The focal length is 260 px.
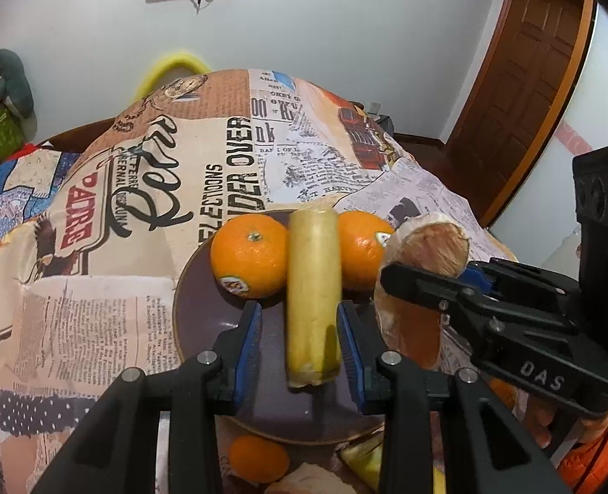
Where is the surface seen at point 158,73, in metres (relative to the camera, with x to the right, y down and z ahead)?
(-0.715, -0.848, 0.919)

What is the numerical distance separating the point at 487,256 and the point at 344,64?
146.5 centimetres

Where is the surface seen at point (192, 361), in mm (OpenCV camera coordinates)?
(-37, 38, 75)

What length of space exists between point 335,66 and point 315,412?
163.4cm

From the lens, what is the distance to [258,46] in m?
1.035

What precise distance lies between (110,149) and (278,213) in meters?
0.368

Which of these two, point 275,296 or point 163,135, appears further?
point 163,135

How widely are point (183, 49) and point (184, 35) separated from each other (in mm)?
78

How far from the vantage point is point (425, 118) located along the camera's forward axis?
181.1 centimetres

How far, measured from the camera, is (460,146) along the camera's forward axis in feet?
5.973

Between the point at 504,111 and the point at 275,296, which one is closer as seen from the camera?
the point at 275,296

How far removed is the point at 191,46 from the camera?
899 mm

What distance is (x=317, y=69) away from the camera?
125.4 centimetres

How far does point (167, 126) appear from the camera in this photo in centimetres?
34.6

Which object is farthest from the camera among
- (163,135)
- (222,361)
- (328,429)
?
(163,135)

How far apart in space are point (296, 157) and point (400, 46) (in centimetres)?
156.2

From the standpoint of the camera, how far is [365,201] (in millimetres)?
298

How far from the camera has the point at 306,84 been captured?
542 mm

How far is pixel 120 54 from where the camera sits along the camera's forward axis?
0.753 meters

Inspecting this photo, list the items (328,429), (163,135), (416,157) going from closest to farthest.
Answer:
(328,429)
(163,135)
(416,157)

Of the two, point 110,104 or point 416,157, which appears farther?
point 416,157

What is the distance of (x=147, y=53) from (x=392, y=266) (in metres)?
1.417

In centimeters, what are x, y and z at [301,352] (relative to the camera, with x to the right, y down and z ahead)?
(-0.1, 5.9, 13.9)
